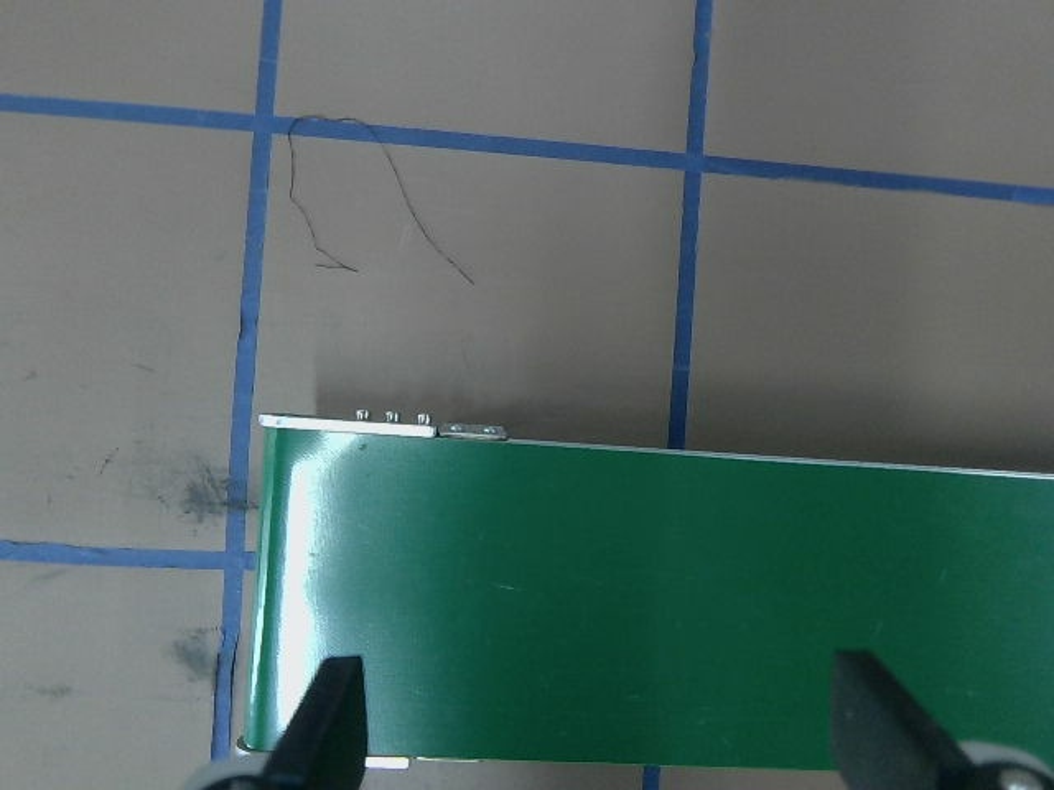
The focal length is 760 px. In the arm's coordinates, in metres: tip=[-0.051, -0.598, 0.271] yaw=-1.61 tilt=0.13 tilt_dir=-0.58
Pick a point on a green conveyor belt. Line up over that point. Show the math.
Green conveyor belt: pixel (659, 609)
Where the gripper would land: (529, 520)
Offset right in the image ~ 0.063 m
Offset up in the image ~ -0.044 m
Image right, in the arm's axes = (cos(yaw), sin(yaw)) = (cos(-1.61), sin(-1.61)) = (-0.039, -0.999)
Image up, in the arm's axes = (-sin(yaw), cos(yaw)) = (0.999, -0.039)
Move = offset right * image right + offset up * image up = 0.063 * (-0.039, -0.999) + (-0.044) * (0.999, -0.039) = (-0.046, -0.061) m
Goal = tip + move = (-0.051, -0.598) + (-0.046, -0.061) = (-0.097, -0.659) m
Length of the move = sqrt((-0.046)**2 + (-0.061)**2) = 0.076 m
Already lined up (within 0.02 m)? 0.076 >= 0.02, so no
